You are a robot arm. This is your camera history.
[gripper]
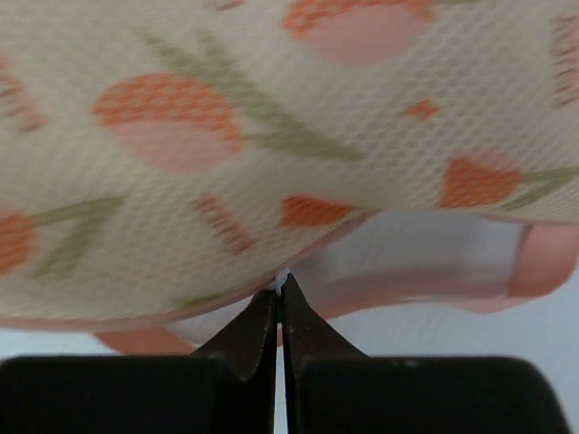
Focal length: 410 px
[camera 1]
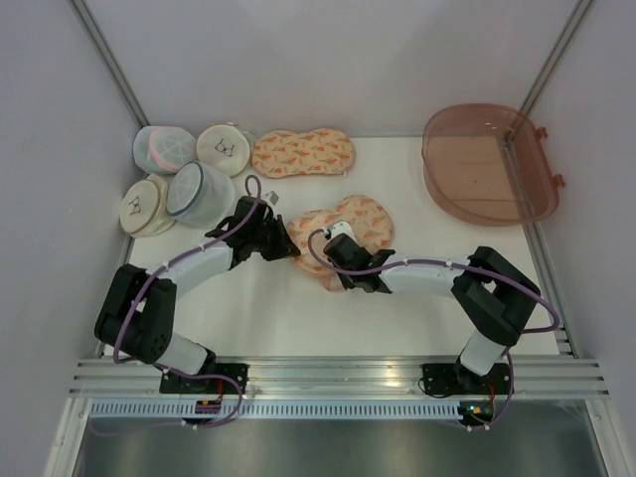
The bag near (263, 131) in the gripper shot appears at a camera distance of 91 mm.
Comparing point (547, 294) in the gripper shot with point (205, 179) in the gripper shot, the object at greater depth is point (547, 294) in the gripper shot.
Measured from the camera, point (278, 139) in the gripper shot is 92 mm away.
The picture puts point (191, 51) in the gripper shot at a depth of 86 mm.
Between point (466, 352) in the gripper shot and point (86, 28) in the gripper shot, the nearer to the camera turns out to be point (86, 28) in the gripper shot.
